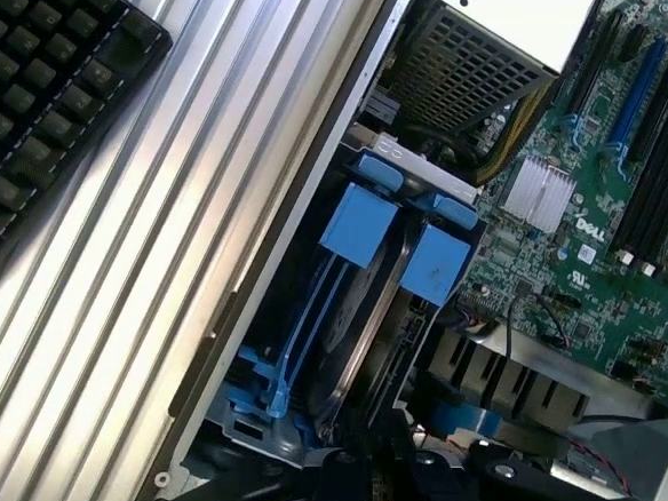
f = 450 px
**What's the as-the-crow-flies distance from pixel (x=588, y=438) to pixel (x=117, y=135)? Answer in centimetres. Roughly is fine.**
Going straight from pixel (x=588, y=438) to pixel (x=117, y=135) covers 39 cm.

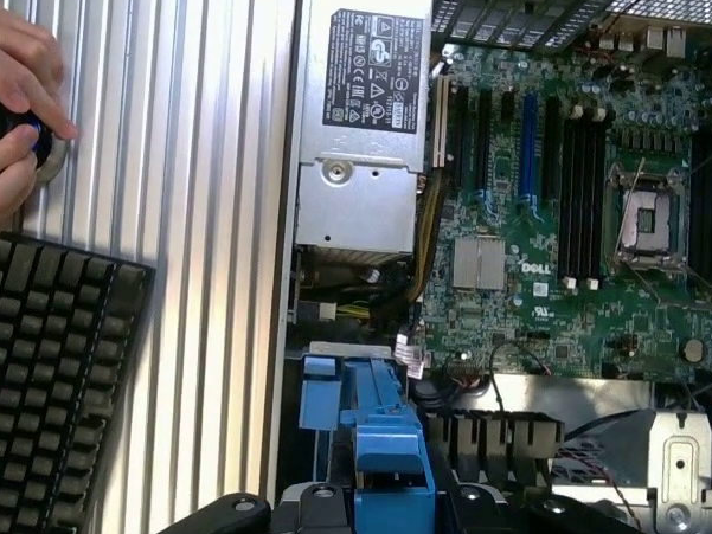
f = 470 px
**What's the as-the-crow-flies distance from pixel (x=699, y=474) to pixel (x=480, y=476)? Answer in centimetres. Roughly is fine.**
Going straight from pixel (x=699, y=474) to pixel (x=480, y=476) covers 16 cm.

